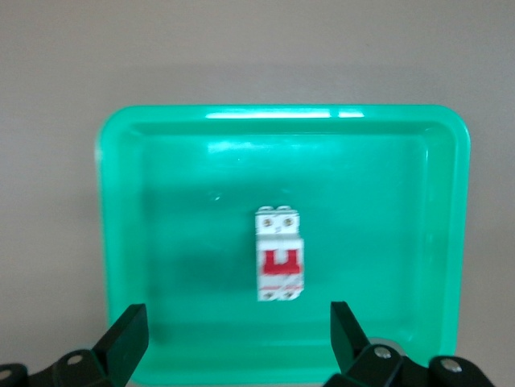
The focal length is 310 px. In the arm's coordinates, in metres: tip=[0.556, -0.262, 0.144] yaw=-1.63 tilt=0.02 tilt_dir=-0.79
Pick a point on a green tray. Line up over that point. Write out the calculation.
Green tray: pixel (121, 241)
Where the gripper would land: (245, 239)
Error right in the image: about -0.114 m
Error up in the image: about 0.005 m
Image right, in the arm's axes = (cos(yaw), sin(yaw)) = (cos(-1.63), sin(-1.63)) = (-0.059, -0.998)
Image up, in the arm's axes = (-sin(yaw), cos(yaw)) = (0.998, -0.059)
Move = error right * image right + error up * image up = -0.114 * (-0.059, -0.998) + 0.005 * (0.998, -0.059) = (0.012, 0.113) m
Goal = tip + move = (0.556, -0.262) + (0.012, 0.113) = (0.568, -0.149) m
Length of the move = sqrt(0.012^2 + 0.113^2) = 0.114 m
Lined up before moving (within 0.02 m)? 0.114 >= 0.02, so no
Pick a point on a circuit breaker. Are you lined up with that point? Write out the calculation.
Circuit breaker: pixel (279, 264)
Where the gripper would land: (245, 239)
Error right in the image: about 0.029 m
Error up in the image: about -0.004 m
Image right, in the arm's axes = (cos(yaw), sin(yaw)) = (cos(-1.63), sin(-1.63)) = (-0.059, -0.998)
Image up, in the arm's axes = (-sin(yaw), cos(yaw)) = (0.998, -0.059)
Move = error right * image right + error up * image up = 0.029 * (-0.059, -0.998) + (-0.004) * (0.998, -0.059) = (-0.006, -0.029) m
Goal = tip + move = (0.556, -0.262) + (-0.006, -0.029) = (0.550, -0.291) m
Length of the move = sqrt((-0.006)^2 + (-0.029)^2) = 0.030 m
Lined up (within 0.02 m)? 0.030 >= 0.02, so no
